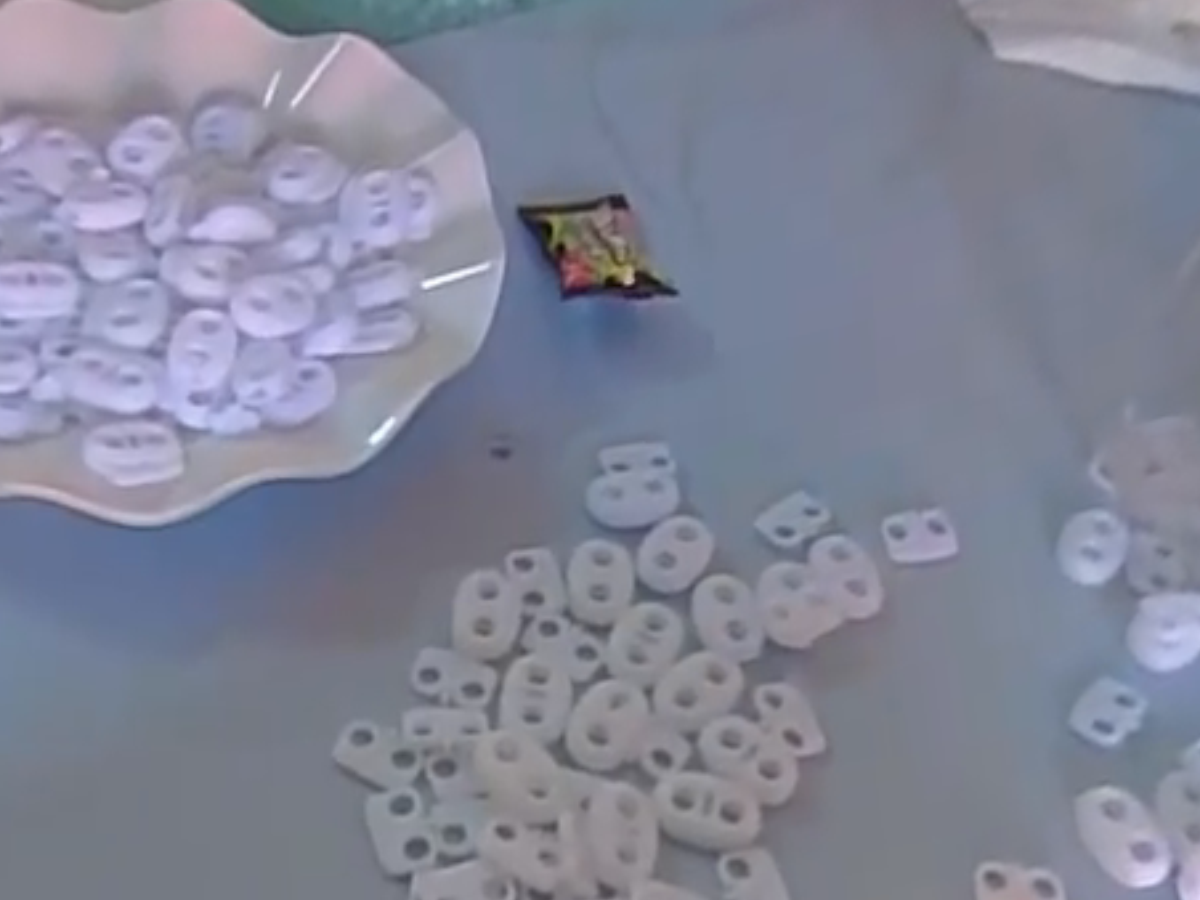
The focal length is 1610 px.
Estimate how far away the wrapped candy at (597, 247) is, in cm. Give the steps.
Edges: (518, 210), (676, 293)
Actual size ≈ 4.8 cm
Apparent size = √((676 − 518)² + (293 − 210)²) = 178 px
Depth = focal length × actual size ÷ apparent size = 1610 × 4.8 ÷ 178 = 43.4 cm
